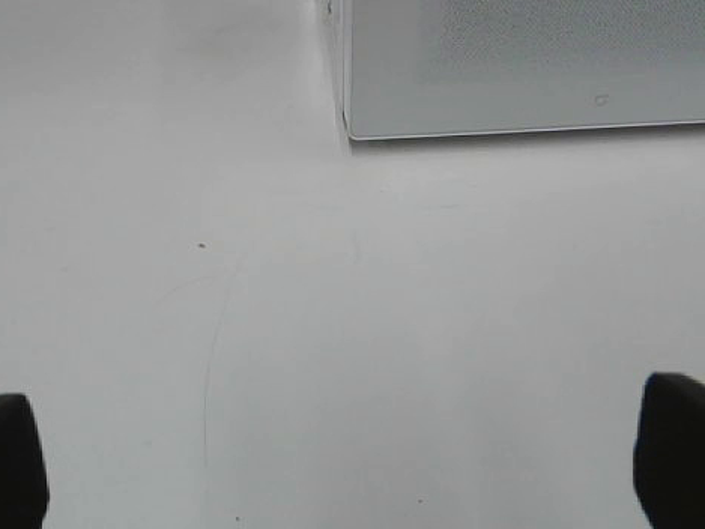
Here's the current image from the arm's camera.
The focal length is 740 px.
Query: How far would I have to move to get from pixel (310, 163) to pixel (283, 107) in a straight line? (in centimeters)
Result: 6.7 cm
Query: how far between pixel (490, 179) and pixel (541, 220)
(in centimeters)
Result: 4.9 cm
Query: Between pixel (283, 107) and pixel (477, 371), which is nearer the lens?
Result: Pixel (477, 371)
Query: Is pixel (250, 283) in excess of 87 cm from the lens? Yes or no?
Result: No
Query: Between pixel (214, 44) and pixel (490, 179), which is further from where the shot was taken?
Result: Pixel (214, 44)
Query: Along the viewing direction, how far away is pixel (310, 163)? (in centimeters)
Result: 53.0 cm
Query: Estimate how far from the lens pixel (541, 220) is. (in centimeters)
Result: 49.1 cm
Query: Estimate the distance that separates pixel (250, 283) and pixel (477, 371). (in centimeters)
Result: 14.8 cm
